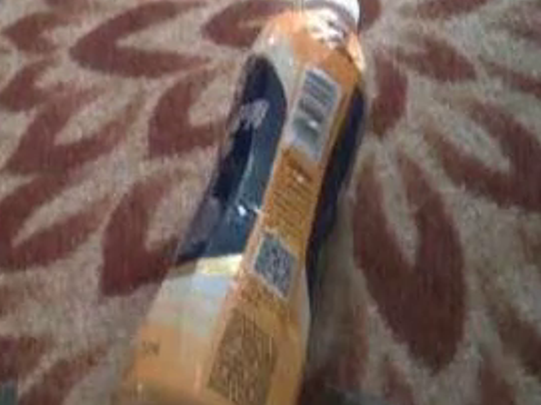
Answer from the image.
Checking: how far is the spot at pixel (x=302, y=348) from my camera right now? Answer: ~24.4 centimetres
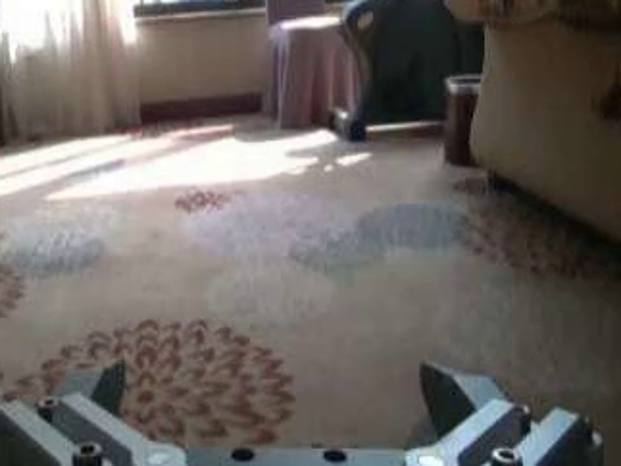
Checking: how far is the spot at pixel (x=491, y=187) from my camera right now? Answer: ~232.4 centimetres
